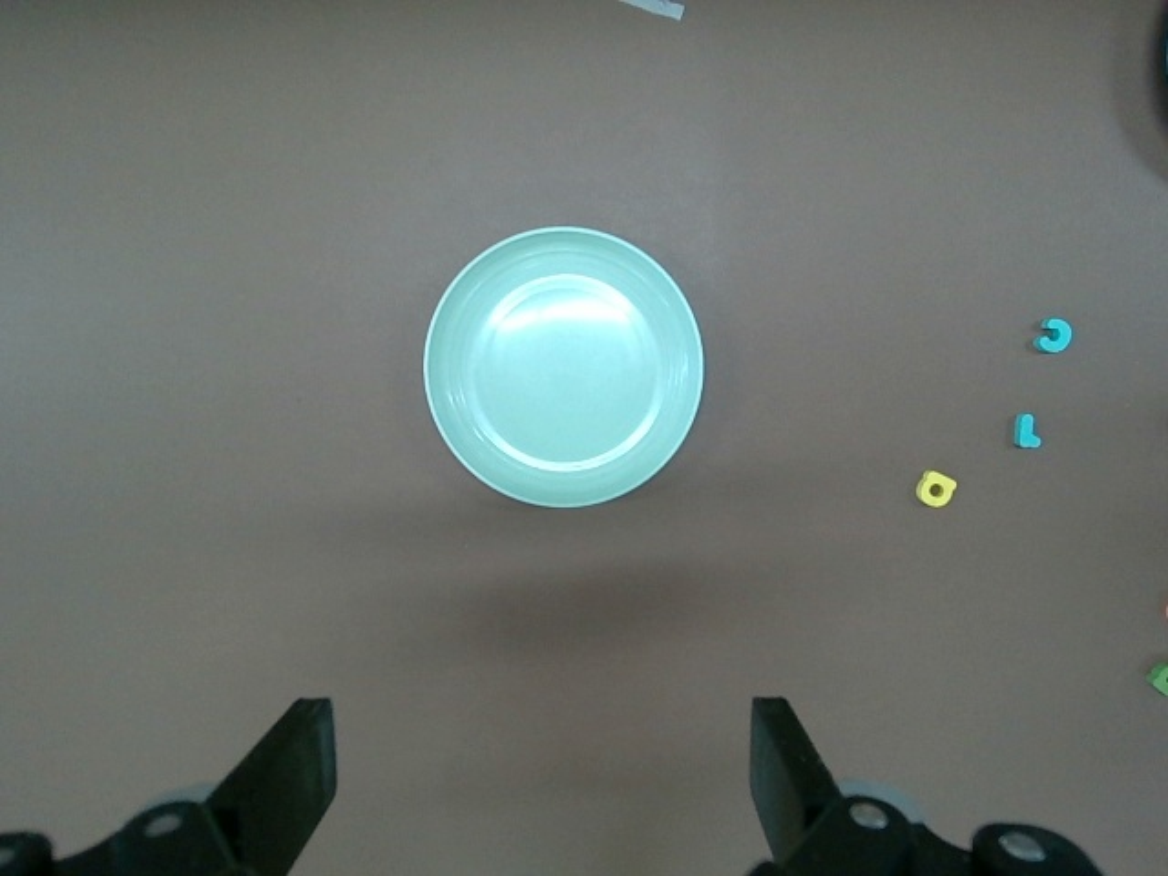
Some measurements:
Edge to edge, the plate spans one hundred ninety-seven millimetres.
